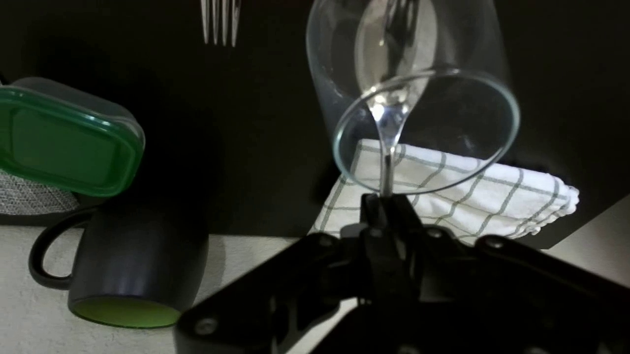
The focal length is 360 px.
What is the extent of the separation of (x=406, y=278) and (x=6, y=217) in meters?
0.44

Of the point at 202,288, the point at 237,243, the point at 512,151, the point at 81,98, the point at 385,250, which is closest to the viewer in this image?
the point at 385,250

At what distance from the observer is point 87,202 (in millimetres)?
351

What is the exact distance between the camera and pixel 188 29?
8.44 inches

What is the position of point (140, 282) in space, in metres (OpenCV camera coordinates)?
(-0.133, 0.079, 0.271)

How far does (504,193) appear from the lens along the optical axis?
327 millimetres

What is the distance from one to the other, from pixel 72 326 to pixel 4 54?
0.25 m

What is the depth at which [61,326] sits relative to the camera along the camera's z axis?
1.118 ft

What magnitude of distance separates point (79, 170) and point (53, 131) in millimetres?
40

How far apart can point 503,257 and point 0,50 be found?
295 mm

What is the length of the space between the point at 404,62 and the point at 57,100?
20.5 centimetres

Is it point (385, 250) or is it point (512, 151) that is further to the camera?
point (512, 151)

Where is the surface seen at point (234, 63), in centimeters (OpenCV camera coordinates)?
(-5.4, -7.5, 23.5)

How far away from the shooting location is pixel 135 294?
0.875 ft

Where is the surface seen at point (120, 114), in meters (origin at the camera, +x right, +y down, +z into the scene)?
(-0.131, -0.043, 0.241)

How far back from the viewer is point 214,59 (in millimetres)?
232

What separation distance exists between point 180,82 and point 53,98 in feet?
0.24

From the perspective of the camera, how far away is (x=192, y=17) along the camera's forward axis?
0.21 meters

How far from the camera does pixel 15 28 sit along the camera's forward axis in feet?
0.69

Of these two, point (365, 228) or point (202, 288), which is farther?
point (202, 288)

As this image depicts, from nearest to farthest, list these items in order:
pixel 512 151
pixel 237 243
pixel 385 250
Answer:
pixel 385 250
pixel 512 151
pixel 237 243

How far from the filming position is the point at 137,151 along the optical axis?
24.9 centimetres

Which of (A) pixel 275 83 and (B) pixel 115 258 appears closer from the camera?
(A) pixel 275 83
